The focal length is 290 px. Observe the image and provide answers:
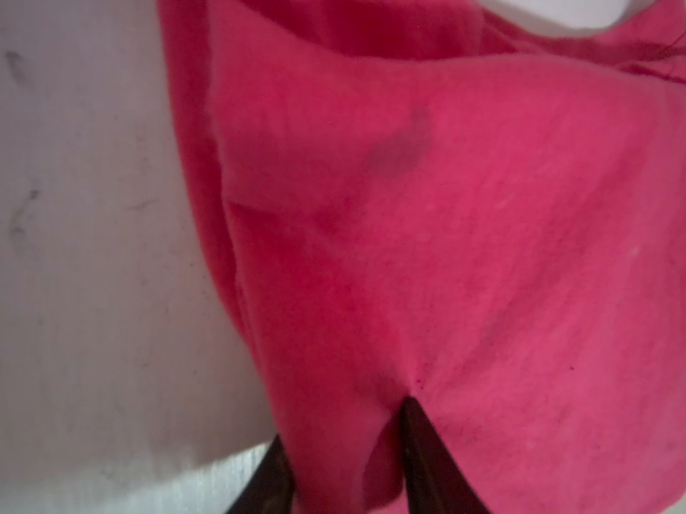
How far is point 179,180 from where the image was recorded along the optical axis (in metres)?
0.077

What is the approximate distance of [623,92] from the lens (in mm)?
90

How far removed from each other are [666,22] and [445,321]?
0.530 ft

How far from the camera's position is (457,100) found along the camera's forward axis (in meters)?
0.073

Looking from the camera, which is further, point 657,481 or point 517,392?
point 657,481

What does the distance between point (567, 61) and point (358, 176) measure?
0.240 ft

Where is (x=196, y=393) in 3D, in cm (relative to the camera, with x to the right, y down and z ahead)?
(-4.3, 3.7, 8.6)

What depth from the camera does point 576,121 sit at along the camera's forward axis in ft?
0.282

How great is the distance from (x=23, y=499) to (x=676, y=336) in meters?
0.253

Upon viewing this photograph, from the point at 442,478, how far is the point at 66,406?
9.3 cm

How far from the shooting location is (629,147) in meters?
0.095

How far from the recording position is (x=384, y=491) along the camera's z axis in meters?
0.081

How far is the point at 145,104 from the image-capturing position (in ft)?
0.236

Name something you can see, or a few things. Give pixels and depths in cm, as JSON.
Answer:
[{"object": "pink cloth", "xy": [476, 223], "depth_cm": 8.7}]

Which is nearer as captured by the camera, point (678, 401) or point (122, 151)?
point (122, 151)

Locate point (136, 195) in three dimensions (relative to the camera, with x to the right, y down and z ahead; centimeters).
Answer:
(-5.2, -1.4, 7.4)

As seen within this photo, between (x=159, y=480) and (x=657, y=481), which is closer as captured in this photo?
(x=159, y=480)

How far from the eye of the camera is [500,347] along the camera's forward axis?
9.8cm
